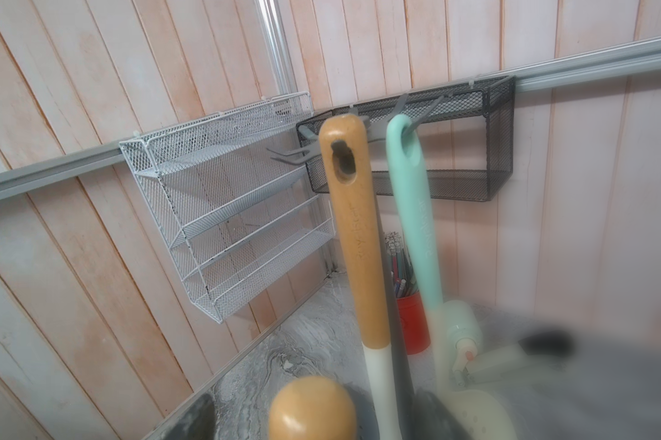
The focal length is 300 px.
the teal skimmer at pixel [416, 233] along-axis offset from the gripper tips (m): 0.08
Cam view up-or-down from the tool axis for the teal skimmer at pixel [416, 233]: up
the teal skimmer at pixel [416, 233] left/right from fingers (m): right: 0.05
